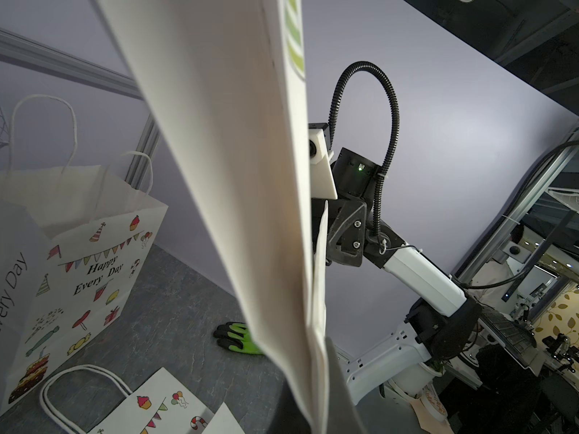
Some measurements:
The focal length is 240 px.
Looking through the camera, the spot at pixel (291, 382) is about 7.0 centimetres away.
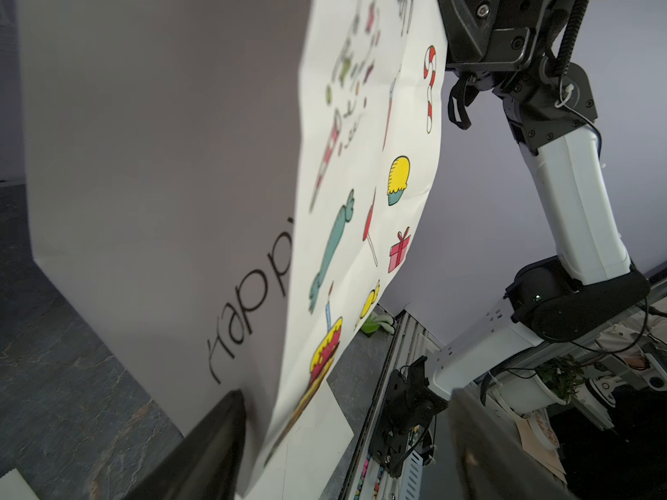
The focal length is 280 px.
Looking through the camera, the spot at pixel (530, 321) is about 34.8 centimetres away.
